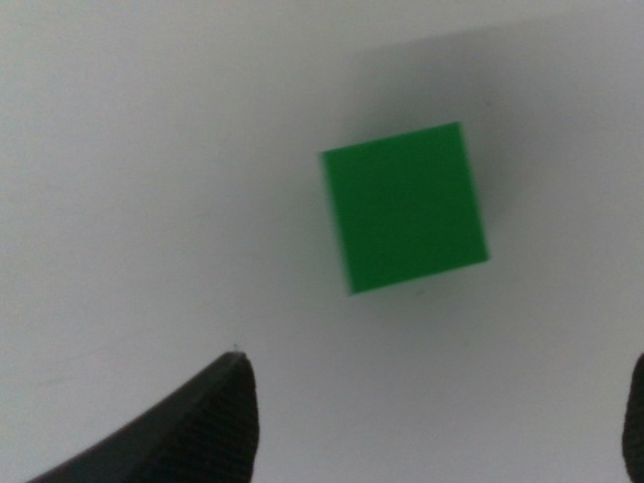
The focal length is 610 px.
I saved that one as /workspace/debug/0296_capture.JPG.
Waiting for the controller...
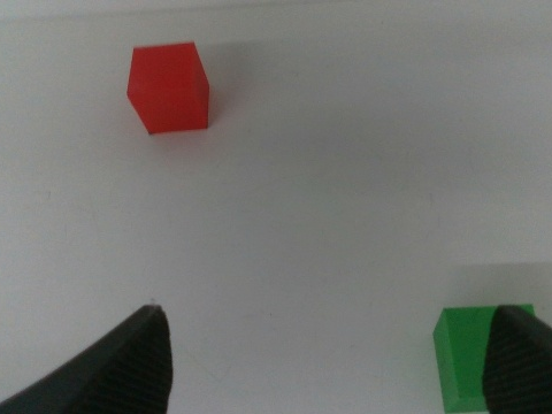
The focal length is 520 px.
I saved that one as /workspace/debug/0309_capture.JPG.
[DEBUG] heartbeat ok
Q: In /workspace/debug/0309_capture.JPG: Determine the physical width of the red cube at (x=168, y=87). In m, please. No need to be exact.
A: 0.07 m.
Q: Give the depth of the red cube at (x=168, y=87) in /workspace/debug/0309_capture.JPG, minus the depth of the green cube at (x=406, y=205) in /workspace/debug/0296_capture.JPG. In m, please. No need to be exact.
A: 0.20 m.
